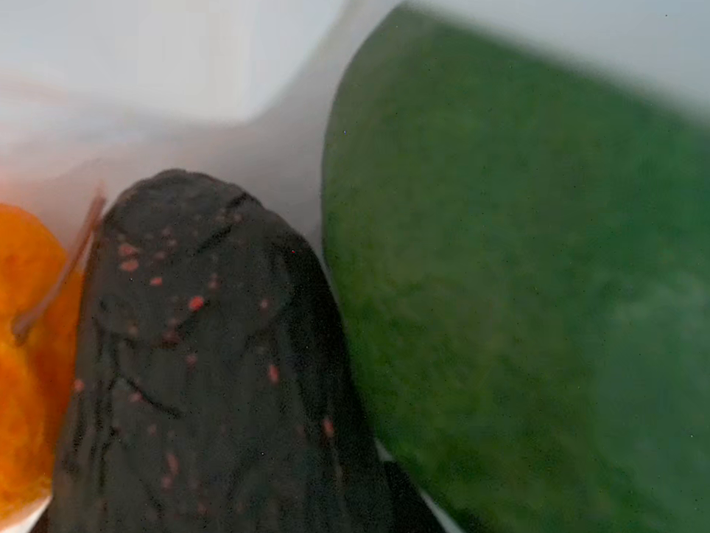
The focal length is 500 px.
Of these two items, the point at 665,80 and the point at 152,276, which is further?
the point at 665,80

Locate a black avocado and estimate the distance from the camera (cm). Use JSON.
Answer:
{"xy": [207, 427], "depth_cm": 6.8}

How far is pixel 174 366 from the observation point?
7.0 centimetres

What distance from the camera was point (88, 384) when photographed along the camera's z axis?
2.70 inches

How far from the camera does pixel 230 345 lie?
0.072 meters

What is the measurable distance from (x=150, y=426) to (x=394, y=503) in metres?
0.038

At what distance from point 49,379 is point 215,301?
0.126 ft

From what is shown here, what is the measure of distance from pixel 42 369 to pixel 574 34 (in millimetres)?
122

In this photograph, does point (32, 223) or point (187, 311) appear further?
point (32, 223)

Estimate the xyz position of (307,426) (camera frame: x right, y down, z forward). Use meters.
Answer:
(-0.007, 0.021, 0.072)

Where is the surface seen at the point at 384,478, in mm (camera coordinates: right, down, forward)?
(3, 29, 81)

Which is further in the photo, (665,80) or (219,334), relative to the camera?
(665,80)

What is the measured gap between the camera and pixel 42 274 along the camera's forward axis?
0.089 metres

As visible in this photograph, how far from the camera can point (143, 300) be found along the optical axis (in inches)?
2.84

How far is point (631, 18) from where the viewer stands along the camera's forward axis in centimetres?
11.0

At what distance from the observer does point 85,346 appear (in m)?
0.071

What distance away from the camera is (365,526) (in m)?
0.073

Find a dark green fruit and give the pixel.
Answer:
[621,350]

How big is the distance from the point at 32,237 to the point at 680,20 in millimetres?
135
